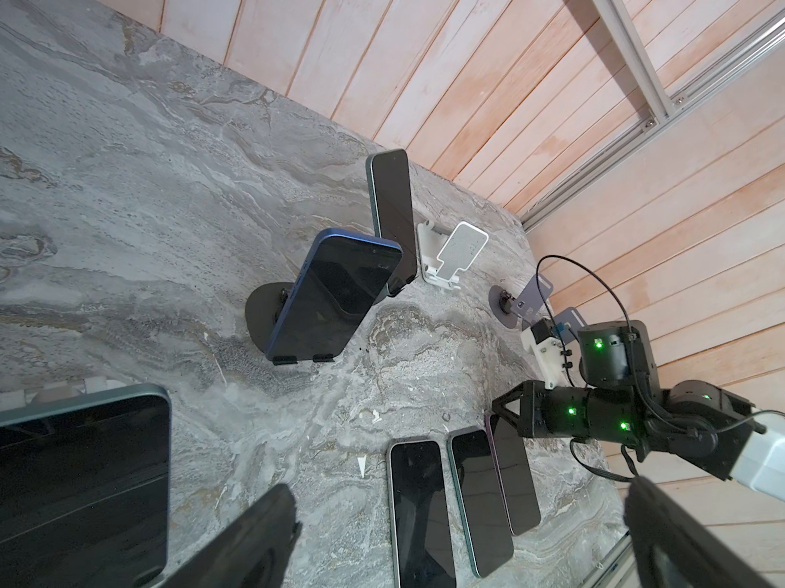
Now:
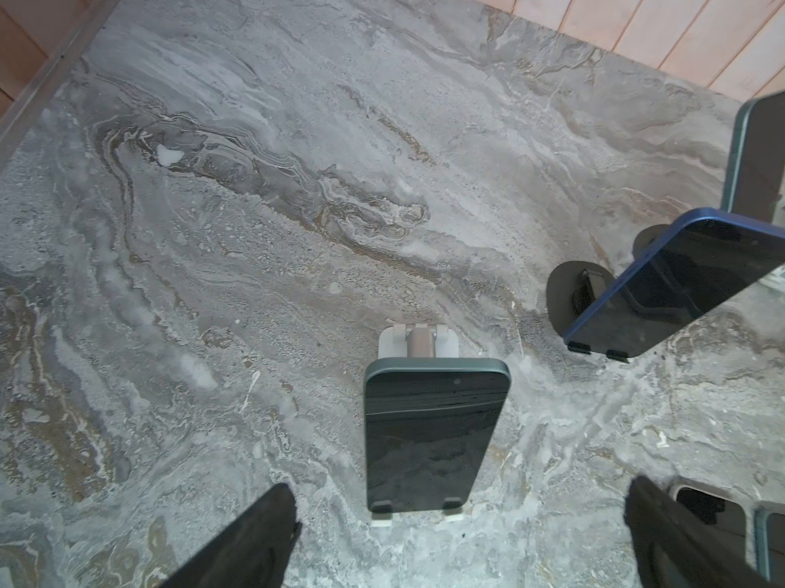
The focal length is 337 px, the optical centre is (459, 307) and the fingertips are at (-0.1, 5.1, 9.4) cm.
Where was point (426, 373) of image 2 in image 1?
[33, 424]
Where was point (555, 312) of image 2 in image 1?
[258, 333]
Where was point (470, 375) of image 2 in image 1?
[105, 410]
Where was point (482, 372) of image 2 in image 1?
[121, 401]
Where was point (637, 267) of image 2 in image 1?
[301, 276]
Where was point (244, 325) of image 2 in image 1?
out of view
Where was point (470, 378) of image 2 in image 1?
[106, 414]
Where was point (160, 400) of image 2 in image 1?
out of view
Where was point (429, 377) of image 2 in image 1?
[40, 427]
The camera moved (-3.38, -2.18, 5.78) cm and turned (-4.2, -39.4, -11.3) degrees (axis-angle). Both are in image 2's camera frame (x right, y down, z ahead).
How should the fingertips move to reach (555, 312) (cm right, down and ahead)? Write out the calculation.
Same point in image 1: (258, 333)
Lens distortion: small
With the camera's turn undone = (258, 333) rotated by (4.2, 39.4, 11.3) degrees = (510, 293)
Disparity in x = 510 − 555 = -45 px
Pixels from centre = 510 − 459 = 51 px
Depth = (focal length × move right − pixels from centre × move ahead) ÷ disparity = (337 × (-3.38) − 51 × 5.78) ÷ (-45) = (-1139.06 − 294.78) ÷ (-45) = -1433.84 ÷ (-45) = 31.9 cm
Right of the camera = (x − centre x) × depth ÷ focal length = (555 − 459) × 31.9 ÷ 337 = 9.1 cm
Down from the camera = (y − centre y) × depth ÷ focal length = (312 − 307) × 31.9 ÷ 337 = 0.5 cm
From the fingertips = (right, down, depth) − fingertips = (9.1, 0.5, 31.9) − (-0.1, 5.1, 9.4) = (9.2, -4.6, 22.5) cm
Would closing now pinch that exact spot? no
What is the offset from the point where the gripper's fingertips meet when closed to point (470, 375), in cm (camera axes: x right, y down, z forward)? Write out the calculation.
Same point in image 1: (105, 410)
Lens distortion: small
With the camera's turn undone = (105, 410) rotated by (4.2, 39.4, 11.3) degrees = (412, 326)
Disparity in x = 412 − 470 = -58 px
Pixels from centre = 412 − 459 = -47 px
Depth = (focal length × move right − pixels from centre × move ahead) ÷ disparity = (337 × (-3.38) − (-47) × 5.78) ÷ (-58) = (-1139.06 − (-271.66)) ÷ (-58) = -867.4 ÷ (-58) = 15.0 cm
Right of the camera ≈ 0.5 cm
Down from the camera ≈ 2.8 cm
From the fingertips = (right, down, depth) − fingertips = (0.5, 2.8, 15.0) − (-0.1, 5.1, 9.4) = (0.6, -2.3, 5.6) cm
Would closing now pinch that exact spot? no
